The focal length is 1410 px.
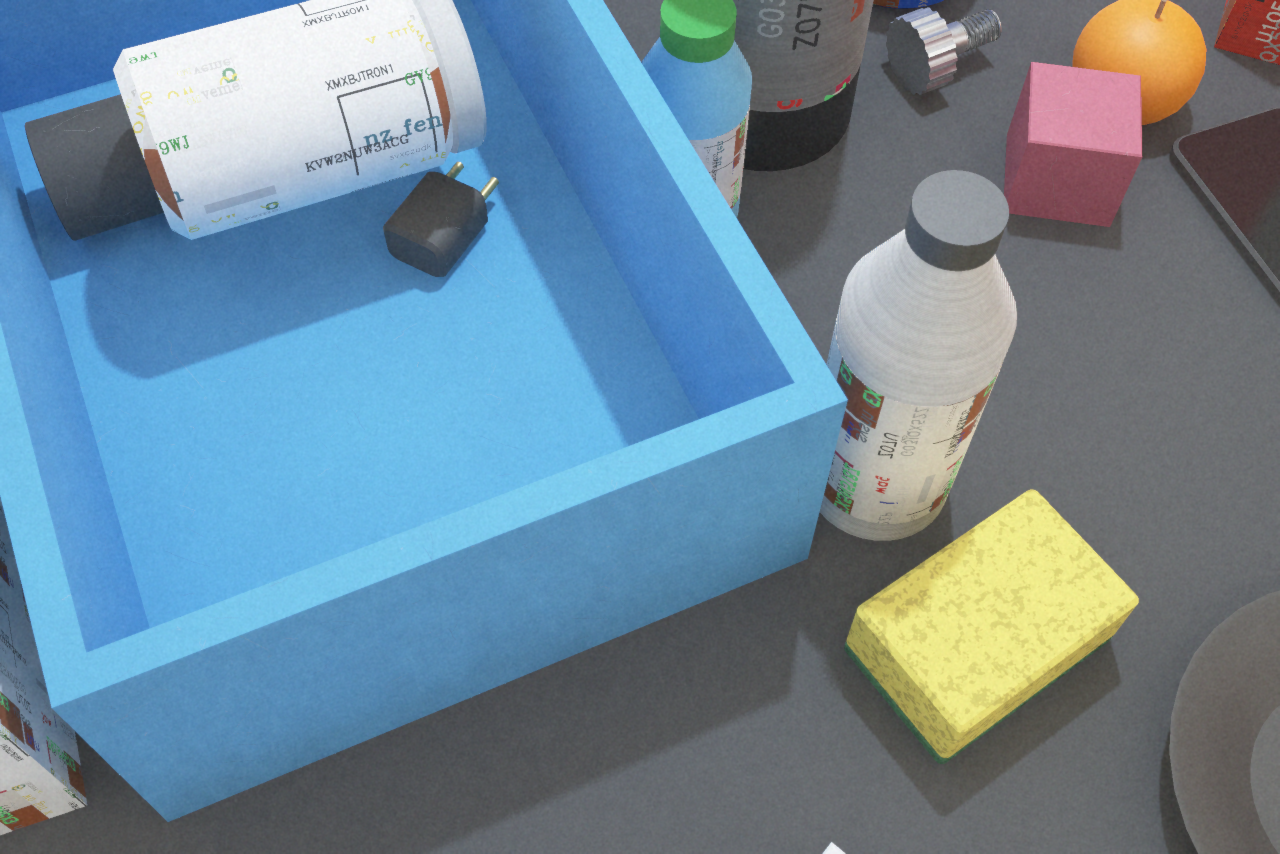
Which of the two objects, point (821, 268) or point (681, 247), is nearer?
point (681, 247)

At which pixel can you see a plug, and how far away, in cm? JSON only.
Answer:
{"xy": [437, 221], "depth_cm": 61.8}

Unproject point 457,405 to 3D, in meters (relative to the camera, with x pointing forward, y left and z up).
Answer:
(0.598, 0.077, 0.009)

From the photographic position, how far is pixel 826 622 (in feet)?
1.809

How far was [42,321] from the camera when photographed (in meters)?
0.566

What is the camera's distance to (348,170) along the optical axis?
57.2 cm

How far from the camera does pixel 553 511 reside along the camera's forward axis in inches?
17.35

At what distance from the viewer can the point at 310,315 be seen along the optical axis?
0.621m

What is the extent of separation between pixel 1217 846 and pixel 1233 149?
339 mm

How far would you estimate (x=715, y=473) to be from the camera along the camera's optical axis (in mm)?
466

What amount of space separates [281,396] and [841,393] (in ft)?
0.843

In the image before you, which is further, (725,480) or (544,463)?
(544,463)

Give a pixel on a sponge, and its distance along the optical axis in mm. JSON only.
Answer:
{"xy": [987, 624], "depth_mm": 510}

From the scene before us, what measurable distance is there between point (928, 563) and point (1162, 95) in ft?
0.900

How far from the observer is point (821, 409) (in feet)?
1.511

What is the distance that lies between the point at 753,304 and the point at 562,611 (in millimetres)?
129

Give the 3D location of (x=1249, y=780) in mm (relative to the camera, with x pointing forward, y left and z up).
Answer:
(516, -223, -129)

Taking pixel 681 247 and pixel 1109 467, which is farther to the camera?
pixel 1109 467

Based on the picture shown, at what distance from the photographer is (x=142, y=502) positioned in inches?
22.56
